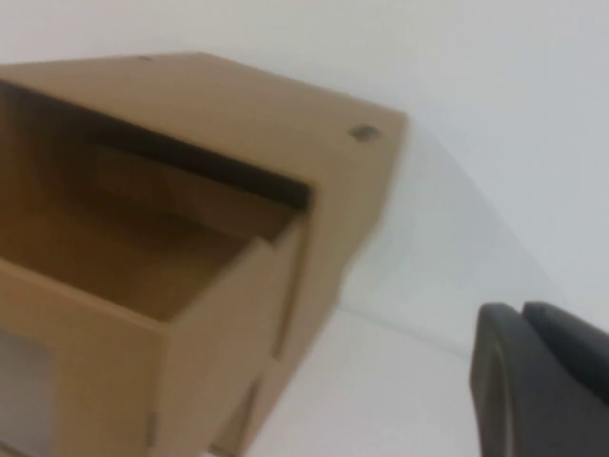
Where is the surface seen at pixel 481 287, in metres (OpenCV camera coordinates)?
(0.237, 0.067, 0.745)

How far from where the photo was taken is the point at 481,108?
0.660 meters

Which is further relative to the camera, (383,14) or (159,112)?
(383,14)

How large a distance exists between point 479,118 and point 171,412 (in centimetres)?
52.7

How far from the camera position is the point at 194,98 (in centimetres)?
51.0

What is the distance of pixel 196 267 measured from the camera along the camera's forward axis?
499 mm

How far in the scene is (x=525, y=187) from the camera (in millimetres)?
678

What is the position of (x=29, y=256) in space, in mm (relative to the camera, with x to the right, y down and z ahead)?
(-225, 18, 488)

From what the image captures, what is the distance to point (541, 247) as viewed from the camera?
69.9 cm

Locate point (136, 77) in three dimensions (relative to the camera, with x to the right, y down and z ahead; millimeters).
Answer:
(-148, -145, 534)

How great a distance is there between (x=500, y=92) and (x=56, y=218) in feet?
1.586

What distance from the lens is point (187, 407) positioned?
0.930 feet

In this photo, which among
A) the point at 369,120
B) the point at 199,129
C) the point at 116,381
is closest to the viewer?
the point at 116,381

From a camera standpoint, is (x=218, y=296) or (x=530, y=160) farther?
(x=530, y=160)

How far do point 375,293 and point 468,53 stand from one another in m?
0.336

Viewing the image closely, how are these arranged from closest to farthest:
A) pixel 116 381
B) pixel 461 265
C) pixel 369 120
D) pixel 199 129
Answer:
1. pixel 116 381
2. pixel 199 129
3. pixel 369 120
4. pixel 461 265

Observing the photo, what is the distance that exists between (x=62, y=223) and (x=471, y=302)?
0.509 metres

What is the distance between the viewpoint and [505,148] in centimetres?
66.8

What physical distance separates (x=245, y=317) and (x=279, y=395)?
31.9 centimetres

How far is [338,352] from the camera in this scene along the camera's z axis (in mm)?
749

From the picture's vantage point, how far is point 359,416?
64.2 centimetres

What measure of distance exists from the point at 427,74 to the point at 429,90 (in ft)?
0.061

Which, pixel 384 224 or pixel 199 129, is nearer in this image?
pixel 199 129
